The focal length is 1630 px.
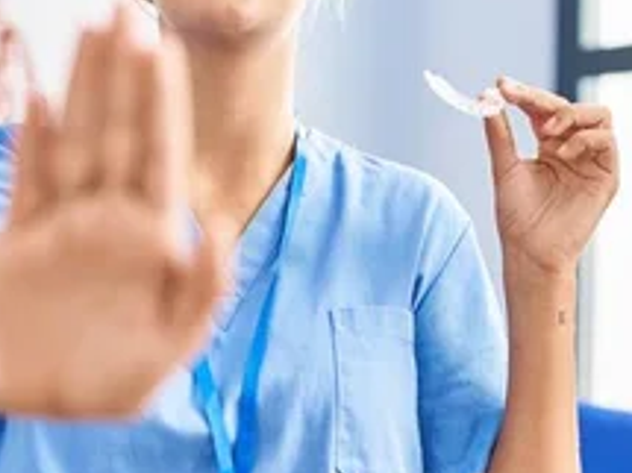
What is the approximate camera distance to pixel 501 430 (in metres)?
1.11

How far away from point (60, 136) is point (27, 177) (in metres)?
0.02

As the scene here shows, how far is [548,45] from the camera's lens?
2.86 m

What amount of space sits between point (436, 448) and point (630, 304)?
1.70m

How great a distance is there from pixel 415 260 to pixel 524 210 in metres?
0.08

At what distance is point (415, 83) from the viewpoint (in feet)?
10.6

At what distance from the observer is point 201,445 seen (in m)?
1.03

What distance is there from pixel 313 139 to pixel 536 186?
175 millimetres

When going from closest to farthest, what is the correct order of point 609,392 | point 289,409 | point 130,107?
point 130,107 < point 289,409 < point 609,392

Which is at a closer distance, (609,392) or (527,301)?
(527,301)

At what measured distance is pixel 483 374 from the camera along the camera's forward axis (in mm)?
1129

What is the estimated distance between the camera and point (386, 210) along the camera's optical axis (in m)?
1.15

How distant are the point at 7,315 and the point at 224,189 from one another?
568 mm

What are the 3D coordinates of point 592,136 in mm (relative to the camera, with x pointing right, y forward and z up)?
(178, 1067, 65)

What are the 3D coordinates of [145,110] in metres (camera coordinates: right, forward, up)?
(-0.06, 0.54, 0.04)

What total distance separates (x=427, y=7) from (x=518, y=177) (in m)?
2.13

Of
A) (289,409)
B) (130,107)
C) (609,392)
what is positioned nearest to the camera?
(130,107)

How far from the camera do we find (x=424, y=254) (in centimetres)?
114

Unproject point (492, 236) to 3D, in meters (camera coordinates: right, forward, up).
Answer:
(0.32, 2.96, 0.00)

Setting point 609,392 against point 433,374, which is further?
point 609,392

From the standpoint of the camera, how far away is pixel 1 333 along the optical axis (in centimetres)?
57

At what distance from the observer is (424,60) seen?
3.19 meters

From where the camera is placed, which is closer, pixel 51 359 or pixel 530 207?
pixel 51 359
